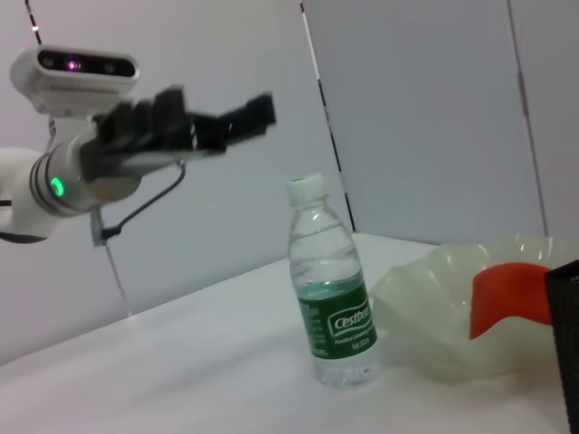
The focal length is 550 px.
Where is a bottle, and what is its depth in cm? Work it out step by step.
Location: (324, 261)
Edges: (303, 178), (354, 385)
Size in pixels = √((354 - 303)² + (385 - 178)²) = 213 px
Physical size ≈ 17.7 cm
Depth = focal length × physical size / size in pixels = 550 × 17.7 / 213 = 45.7 cm
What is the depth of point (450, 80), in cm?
66.6
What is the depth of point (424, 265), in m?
0.559
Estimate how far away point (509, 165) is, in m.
0.626
